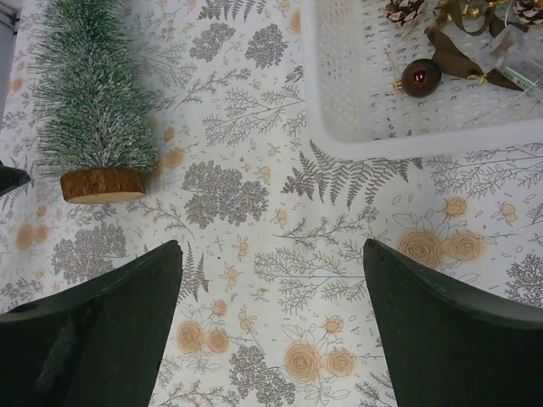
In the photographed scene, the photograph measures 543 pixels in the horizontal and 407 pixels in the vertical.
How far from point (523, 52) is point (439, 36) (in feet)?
0.25

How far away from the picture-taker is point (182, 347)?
16.36 inches

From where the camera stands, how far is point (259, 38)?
17.36 inches

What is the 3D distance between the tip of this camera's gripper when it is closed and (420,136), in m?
0.17

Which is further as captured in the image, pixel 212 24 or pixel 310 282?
pixel 212 24

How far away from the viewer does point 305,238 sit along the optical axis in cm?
37.8

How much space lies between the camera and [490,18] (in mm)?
323

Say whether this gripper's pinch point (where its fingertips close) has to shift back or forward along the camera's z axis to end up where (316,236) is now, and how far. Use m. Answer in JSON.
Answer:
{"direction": "forward", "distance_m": 0.225}

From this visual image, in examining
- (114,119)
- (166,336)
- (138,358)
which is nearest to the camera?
(138,358)

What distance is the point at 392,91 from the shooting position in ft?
1.18

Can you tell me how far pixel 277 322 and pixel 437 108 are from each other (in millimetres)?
287

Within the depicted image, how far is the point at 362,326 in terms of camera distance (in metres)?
0.34

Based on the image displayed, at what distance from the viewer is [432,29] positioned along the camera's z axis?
33.9cm

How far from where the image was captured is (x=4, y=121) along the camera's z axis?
0.63 m

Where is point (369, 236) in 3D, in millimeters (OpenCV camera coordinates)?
(101, 31, 354)

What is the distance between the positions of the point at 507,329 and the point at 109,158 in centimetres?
42.0

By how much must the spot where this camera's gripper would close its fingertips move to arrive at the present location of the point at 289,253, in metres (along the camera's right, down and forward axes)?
(0.019, 0.033, 0.234)

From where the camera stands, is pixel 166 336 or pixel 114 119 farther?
pixel 114 119

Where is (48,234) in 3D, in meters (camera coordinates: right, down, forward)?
(-0.368, 0.045, 0.536)

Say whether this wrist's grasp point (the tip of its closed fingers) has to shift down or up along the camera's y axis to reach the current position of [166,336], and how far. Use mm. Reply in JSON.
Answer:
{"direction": "down", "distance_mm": 31}

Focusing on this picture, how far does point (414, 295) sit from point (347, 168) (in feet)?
0.95

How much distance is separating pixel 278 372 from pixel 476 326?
0.34 meters

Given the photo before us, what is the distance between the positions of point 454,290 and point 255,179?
338 mm

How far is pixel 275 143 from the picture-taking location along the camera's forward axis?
1.344 ft

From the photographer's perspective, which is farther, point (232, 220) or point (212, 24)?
point (212, 24)

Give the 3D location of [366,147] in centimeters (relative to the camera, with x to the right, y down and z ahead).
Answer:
(7.3, -4.7, 26.2)

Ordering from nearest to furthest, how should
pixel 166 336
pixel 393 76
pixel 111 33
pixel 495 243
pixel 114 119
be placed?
pixel 166 336, pixel 495 243, pixel 393 76, pixel 114 119, pixel 111 33
